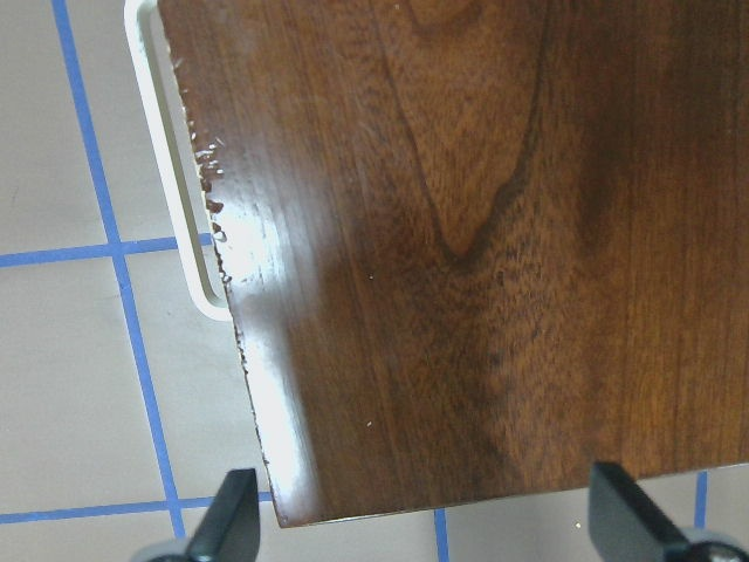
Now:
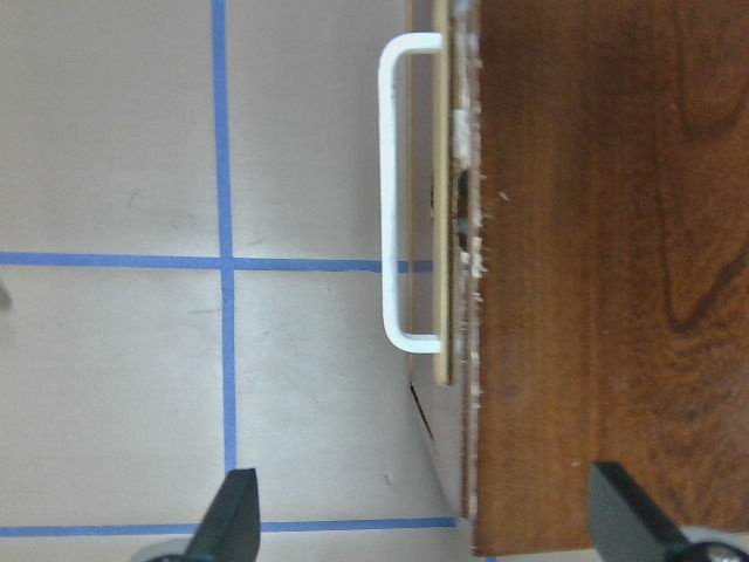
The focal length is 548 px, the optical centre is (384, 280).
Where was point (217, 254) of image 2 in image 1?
[104, 241]
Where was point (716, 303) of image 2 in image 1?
[499, 231]
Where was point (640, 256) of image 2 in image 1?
[394, 188]
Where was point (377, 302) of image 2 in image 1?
hidden
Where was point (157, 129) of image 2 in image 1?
[23, 122]
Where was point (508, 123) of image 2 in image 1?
[204, 57]
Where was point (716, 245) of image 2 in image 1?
[483, 163]
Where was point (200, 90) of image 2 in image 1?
[56, 77]
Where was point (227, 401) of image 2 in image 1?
[143, 384]
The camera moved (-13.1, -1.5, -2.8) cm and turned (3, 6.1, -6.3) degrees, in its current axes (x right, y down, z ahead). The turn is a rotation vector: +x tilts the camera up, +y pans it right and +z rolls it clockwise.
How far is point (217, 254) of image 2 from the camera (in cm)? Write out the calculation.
In image 1: (104, 241)
Lens distortion: small
With the camera's turn undone = (104, 241) rotated by (-3, -6.1, 6.3) degrees = (32, 233)
Parallax in x = 32 − 217 = -185 px
Pixels from centre = 32 − 384 = -352 px
Depth = (focal length × move right − pixels from centre × move ahead) / parallax = (548 × (-13.1) − (-352) × (-2.8)) / (-185) = (-7178.8 − 985.6) / (-185) = -8164.4 / (-185) = 44.1 cm
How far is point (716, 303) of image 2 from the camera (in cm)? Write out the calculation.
In image 1: (499, 231)
Lens distortion: small
With the camera's turn undone = (499, 231) rotated by (-3, -6.1, 6.3) degrees = (442, 270)
Parallax in x = 442 − 716 = -274 px
Pixels from centre = 442 − 384 = 58 px
Depth = (focal length × move right − pixels from centre × move ahead) / parallax = (548 × (-13.1) − 58 × (-2.8)) / (-274) = (-7178.8 − (-162.4)) / (-274) = -7016.4 / (-274) = 25.6 cm
